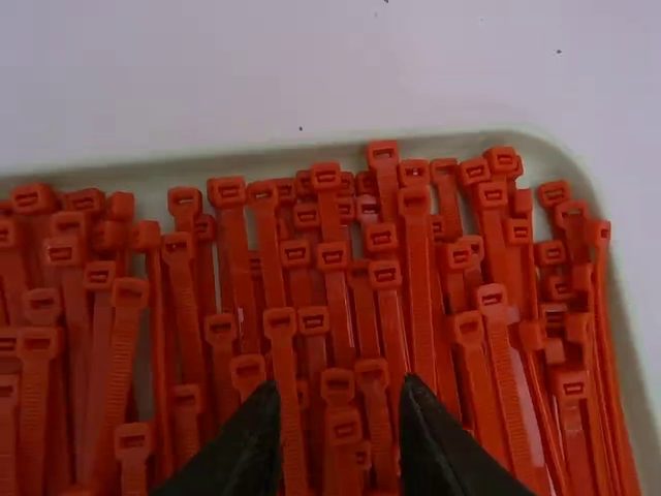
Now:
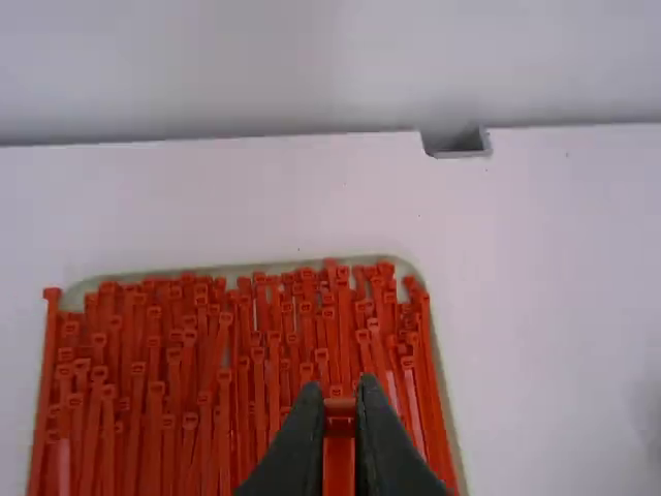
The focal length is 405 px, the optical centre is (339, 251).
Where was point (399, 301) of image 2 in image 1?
[535, 238]
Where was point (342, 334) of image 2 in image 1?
[418, 323]
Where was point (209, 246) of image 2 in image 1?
[98, 122]
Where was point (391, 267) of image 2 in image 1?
[516, 160]
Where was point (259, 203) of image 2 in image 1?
[213, 23]
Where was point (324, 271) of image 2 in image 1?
[368, 172]
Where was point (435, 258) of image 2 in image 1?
[596, 144]
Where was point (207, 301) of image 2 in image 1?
[78, 254]
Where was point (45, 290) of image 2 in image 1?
out of view
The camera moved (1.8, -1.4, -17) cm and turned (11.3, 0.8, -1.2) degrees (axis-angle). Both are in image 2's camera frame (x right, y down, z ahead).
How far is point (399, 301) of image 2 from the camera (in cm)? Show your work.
Same point in image 1: (535, 238)
Lens distortion: small
Corrected for the turn = (535, 238) rotated by (-11.3, -0.8, 1.2) degrees = (530, 322)
Disparity in x = 530 - 399 = 131 px
Pixels from centre = 530 - 339 = 191 px
Depth = (focal length * move right - pixels from centre * move ahead) / disparity = (405 * 1.8 - 191 * (-17)) / 131 = (729 - (-3247)) / 131 = 3976 / 131 = 30.4 cm
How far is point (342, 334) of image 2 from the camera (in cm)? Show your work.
Same point in image 1: (418, 323)
Lens distortion: small
Corrected for the turn = (418, 323) rotated by (-11.3, -0.8, 1.2) degrees = (414, 411)
Disparity in y = 411 - 334 = 77 px
Pixels from centre = 411 - 251 = 160 px
Depth = (focal length * move down - pixels from centre * move ahead) / disparity = (405 * (-1.4) - 160 * (-17)) / 77 = (-567 - (-2720)) / 77 = 2153 / 77 = 28.0 cm
